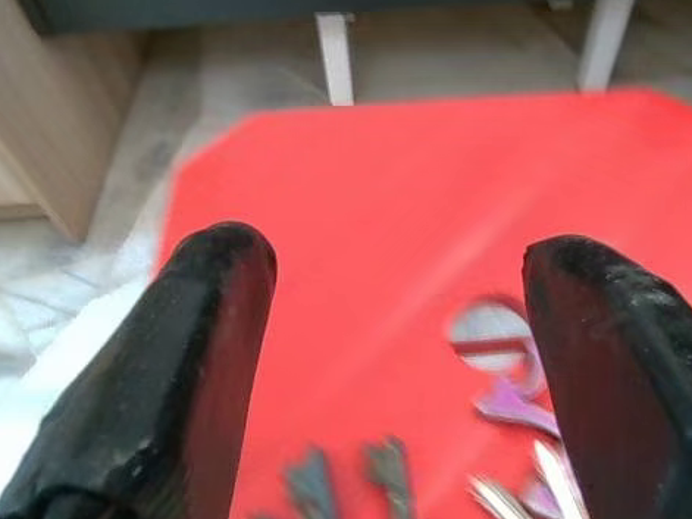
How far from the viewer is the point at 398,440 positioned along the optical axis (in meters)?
0.180

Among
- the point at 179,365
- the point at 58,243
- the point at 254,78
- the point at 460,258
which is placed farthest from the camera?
the point at 254,78

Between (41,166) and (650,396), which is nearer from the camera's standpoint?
(650,396)

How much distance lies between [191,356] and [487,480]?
0.438 ft

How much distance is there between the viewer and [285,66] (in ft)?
3.300

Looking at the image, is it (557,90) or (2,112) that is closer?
(2,112)

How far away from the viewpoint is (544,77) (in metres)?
0.924

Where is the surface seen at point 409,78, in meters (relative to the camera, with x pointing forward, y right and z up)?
(0.950, 0.101, 0.293)

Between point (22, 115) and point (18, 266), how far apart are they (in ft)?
0.720

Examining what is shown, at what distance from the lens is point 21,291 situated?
0.785 meters

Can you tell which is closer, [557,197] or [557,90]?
[557,197]

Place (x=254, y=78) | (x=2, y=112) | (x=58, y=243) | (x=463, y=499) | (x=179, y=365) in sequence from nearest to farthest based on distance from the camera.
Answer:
(x=179, y=365), (x=463, y=499), (x=2, y=112), (x=58, y=243), (x=254, y=78)

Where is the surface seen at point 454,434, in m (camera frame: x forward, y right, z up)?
(0.180, 0.033, -0.054)

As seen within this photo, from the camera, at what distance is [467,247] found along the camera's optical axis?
0.222 metres

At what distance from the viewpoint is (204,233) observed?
89 millimetres

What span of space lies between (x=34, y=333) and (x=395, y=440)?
2.282 feet

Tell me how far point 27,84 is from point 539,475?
2.451 feet

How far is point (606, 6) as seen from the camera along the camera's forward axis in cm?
77.8

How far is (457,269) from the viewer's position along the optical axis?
21.6 centimetres

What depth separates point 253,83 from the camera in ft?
3.239

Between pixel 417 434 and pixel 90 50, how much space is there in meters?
0.856

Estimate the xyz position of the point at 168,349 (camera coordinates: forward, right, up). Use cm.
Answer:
(6.2, -1.8, -0.9)

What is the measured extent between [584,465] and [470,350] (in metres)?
0.120
